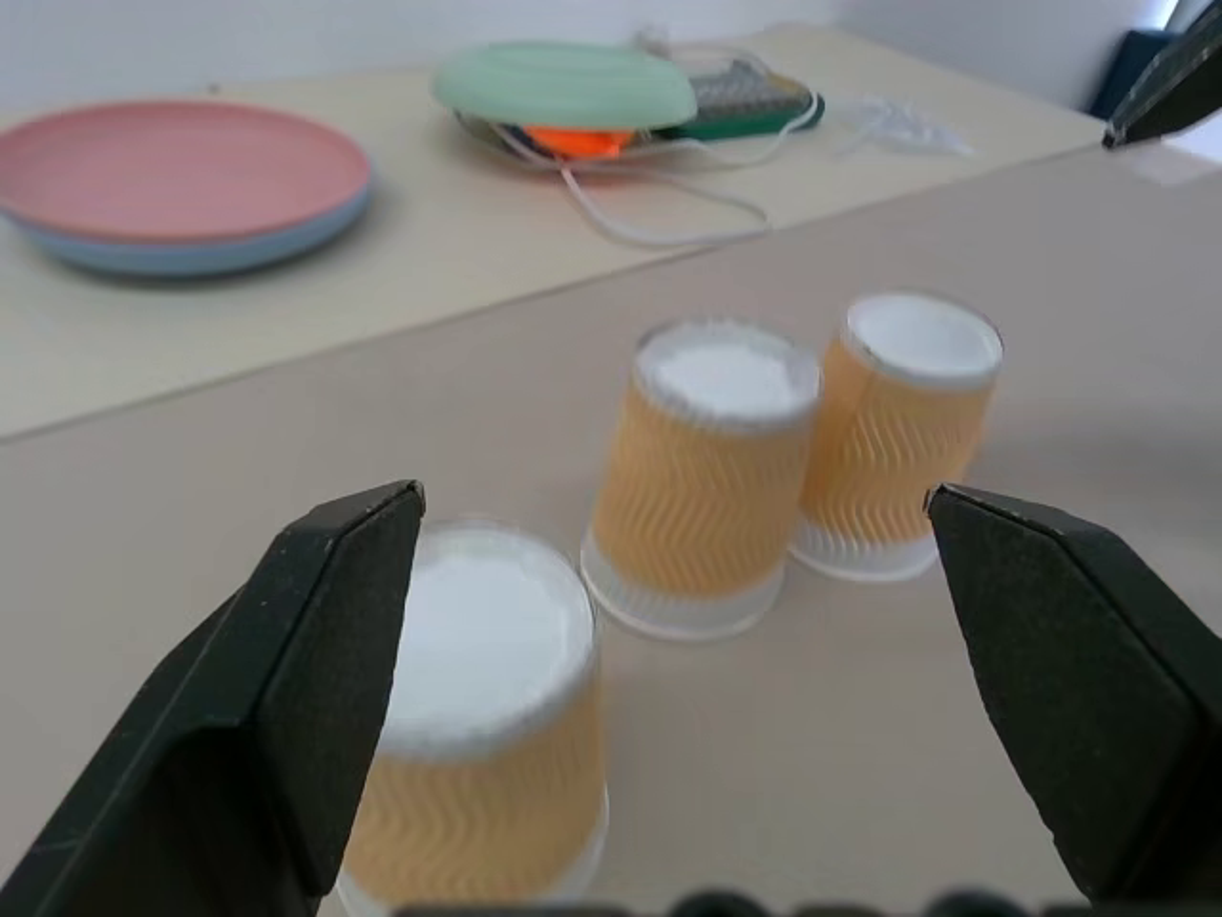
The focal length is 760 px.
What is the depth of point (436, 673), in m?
0.133
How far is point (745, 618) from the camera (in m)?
0.249
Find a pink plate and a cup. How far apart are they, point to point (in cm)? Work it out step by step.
Pink plate: at (264, 176), depth ≈ 44.5 cm
Cup: at (913, 358), depth ≈ 23.1 cm
Gap across the image ≈ 32.8 cm
Depth gap = 44.5 − 23.1 = 21.4 cm
Total distance = √(gap across the image² + depth gap²) = √(32.8² + 21.4²) = 39.2 cm
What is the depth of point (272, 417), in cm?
30.5
